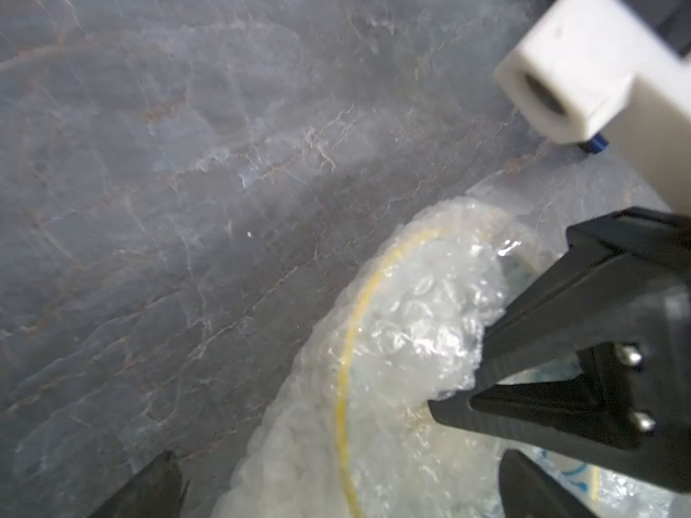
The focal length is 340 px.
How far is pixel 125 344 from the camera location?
0.113m

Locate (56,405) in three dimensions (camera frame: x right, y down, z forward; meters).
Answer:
(-0.089, 0.042, 0.100)

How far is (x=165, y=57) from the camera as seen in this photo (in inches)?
5.59

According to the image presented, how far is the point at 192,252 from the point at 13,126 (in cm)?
6.7

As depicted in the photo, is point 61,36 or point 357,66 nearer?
point 61,36

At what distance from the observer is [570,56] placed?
8.2 centimetres

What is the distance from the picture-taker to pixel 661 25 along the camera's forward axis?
0.256 feet

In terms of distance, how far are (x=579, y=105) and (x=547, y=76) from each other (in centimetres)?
1.0

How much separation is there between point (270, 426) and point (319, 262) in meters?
0.067

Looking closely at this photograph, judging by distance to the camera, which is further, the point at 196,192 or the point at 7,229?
the point at 196,192

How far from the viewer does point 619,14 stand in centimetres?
8.1

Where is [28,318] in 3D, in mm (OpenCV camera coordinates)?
(-98, 17, 102)

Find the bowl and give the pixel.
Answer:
[350, 386]

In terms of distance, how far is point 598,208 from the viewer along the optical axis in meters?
0.289

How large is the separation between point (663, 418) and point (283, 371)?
4.66 inches

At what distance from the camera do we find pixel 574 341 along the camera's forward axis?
0.095 metres

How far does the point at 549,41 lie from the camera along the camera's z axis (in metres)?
0.084

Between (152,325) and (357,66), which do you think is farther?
(357,66)
